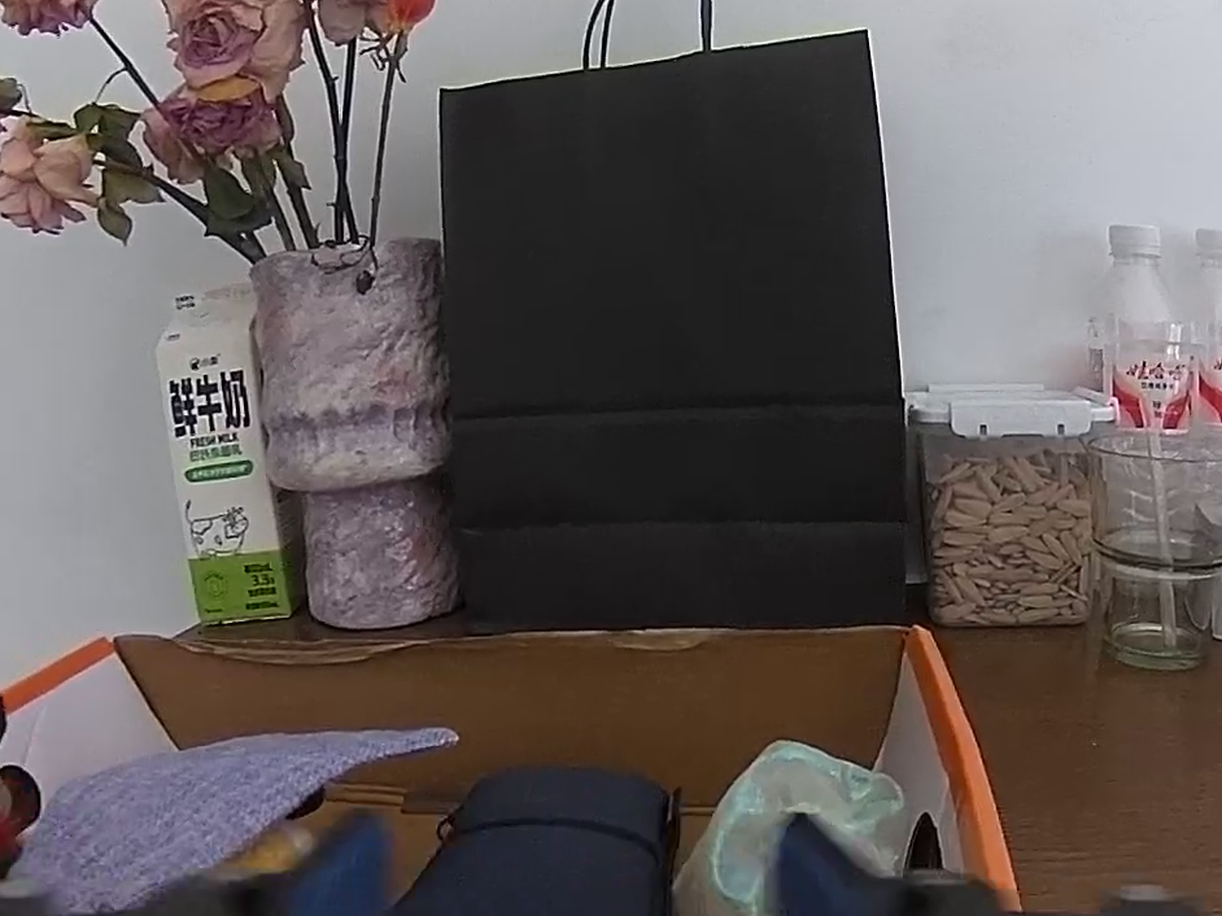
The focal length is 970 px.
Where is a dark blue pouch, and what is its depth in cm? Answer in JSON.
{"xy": [541, 902], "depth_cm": 23.0}
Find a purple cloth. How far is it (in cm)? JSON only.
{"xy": [123, 832], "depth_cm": 22.5}
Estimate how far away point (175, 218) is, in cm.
67.9
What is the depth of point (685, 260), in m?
0.49
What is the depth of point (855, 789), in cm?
23.8
